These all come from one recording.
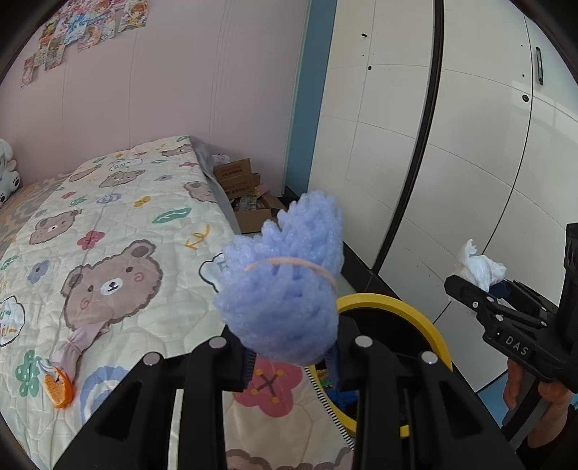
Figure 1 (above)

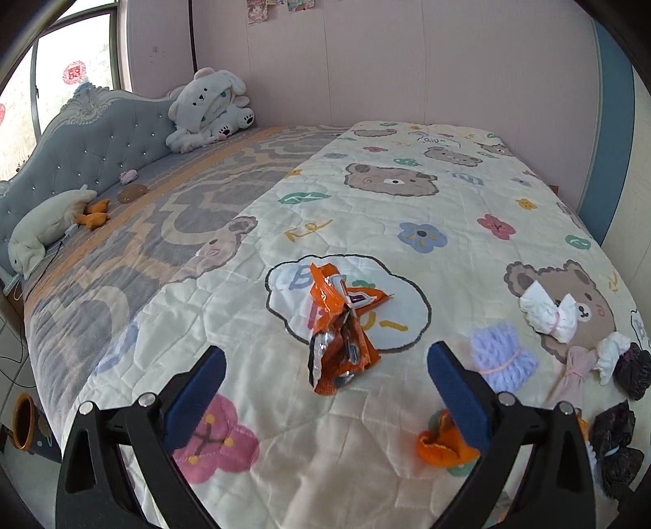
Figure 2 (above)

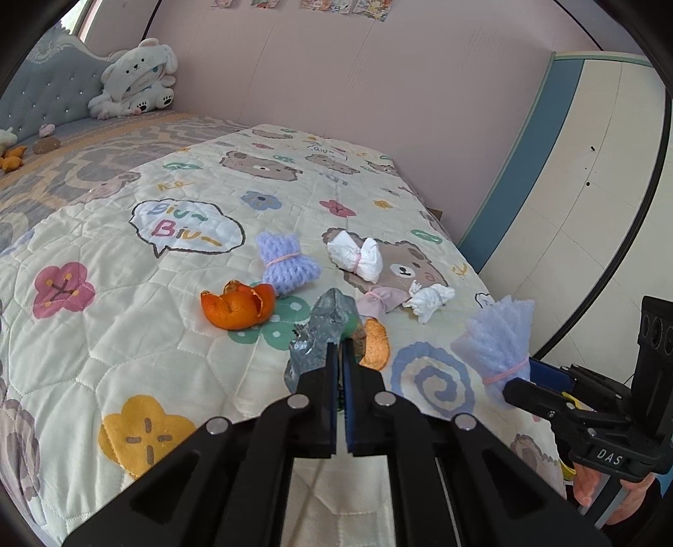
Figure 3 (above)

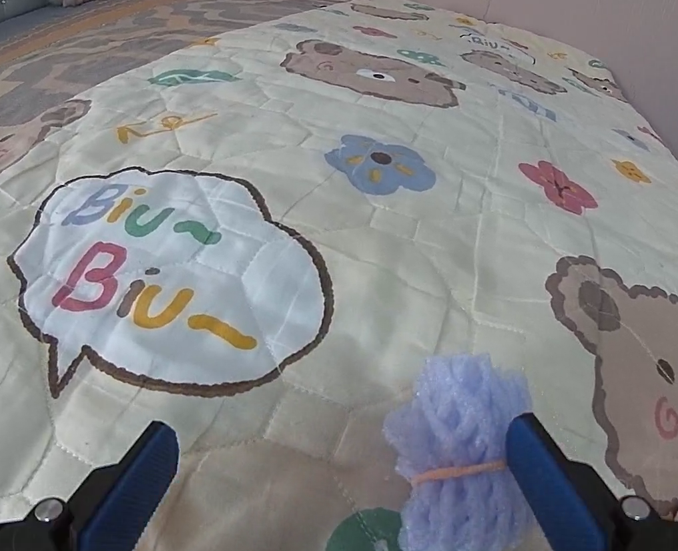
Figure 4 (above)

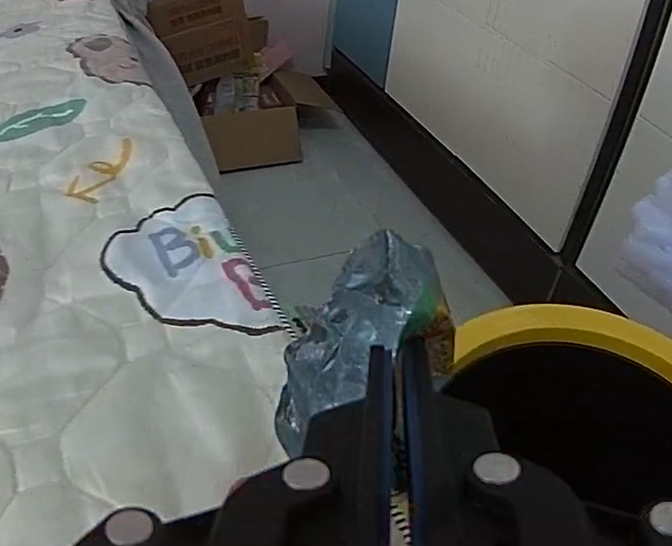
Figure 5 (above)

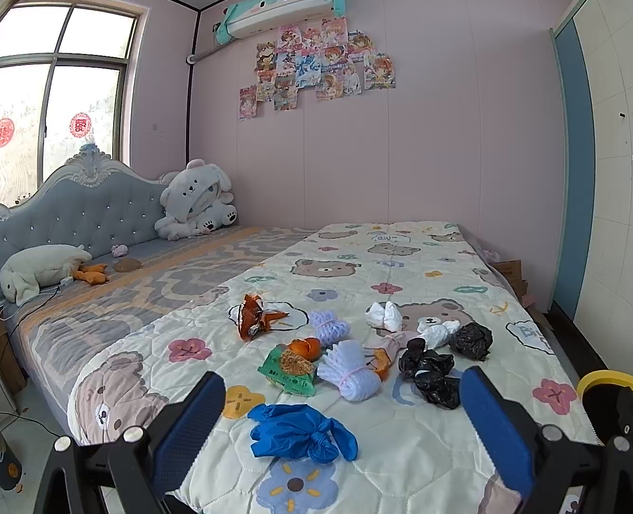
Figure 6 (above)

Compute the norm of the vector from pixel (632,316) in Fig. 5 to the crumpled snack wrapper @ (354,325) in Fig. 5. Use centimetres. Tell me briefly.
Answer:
Approximately 88.8cm.
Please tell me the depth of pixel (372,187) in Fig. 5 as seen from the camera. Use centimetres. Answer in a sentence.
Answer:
I'd estimate 147.2cm.
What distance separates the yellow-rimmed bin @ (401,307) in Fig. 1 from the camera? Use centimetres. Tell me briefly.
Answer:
Roughly 38.3cm from the viewpoint.
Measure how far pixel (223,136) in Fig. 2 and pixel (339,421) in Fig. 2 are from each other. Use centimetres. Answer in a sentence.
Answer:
They're about 177.3cm apart.
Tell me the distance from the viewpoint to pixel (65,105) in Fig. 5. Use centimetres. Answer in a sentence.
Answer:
I'd say 49.4cm.
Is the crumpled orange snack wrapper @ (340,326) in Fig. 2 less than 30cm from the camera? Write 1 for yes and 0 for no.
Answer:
1
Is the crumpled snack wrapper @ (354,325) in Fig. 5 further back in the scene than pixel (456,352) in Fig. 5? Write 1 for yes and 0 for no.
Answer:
0
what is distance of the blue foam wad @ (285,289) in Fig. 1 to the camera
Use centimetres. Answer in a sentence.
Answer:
The blue foam wad @ (285,289) in Fig. 1 sits about 7.1cm away.
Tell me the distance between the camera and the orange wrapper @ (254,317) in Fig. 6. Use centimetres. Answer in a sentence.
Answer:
It's 53.2cm away.
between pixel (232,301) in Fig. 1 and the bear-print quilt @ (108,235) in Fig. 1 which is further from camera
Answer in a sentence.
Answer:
The bear-print quilt @ (108,235) in Fig. 1 is deeper.
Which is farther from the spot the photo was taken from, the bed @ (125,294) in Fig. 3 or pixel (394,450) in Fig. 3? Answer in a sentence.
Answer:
The bed @ (125,294) in Fig. 3 is further.
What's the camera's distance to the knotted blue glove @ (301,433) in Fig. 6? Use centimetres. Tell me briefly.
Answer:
Around 23.9cm.
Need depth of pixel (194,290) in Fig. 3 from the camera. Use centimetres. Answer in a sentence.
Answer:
The depth is 23.3cm.
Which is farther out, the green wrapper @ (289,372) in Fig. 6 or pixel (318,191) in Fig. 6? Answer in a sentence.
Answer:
Pixel (318,191) in Fig. 6 is farther.
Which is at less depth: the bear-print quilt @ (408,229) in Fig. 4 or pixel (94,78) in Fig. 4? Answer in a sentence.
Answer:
It's the bear-print quilt @ (408,229) in Fig. 4.
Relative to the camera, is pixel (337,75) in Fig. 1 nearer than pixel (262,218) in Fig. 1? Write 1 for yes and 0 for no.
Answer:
1
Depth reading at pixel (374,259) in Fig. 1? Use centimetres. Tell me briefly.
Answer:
100.3cm.
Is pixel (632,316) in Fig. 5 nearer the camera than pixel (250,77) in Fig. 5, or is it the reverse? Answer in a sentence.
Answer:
Pixel (632,316) in Fig. 5 is nearer.
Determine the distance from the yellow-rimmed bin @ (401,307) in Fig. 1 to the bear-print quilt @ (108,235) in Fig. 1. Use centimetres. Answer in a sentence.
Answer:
I'd say 67.1cm.
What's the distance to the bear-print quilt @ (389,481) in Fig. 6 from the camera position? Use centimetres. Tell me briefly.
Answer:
20.0cm.
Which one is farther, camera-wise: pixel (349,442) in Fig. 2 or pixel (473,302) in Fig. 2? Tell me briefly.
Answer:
pixel (473,302) in Fig. 2
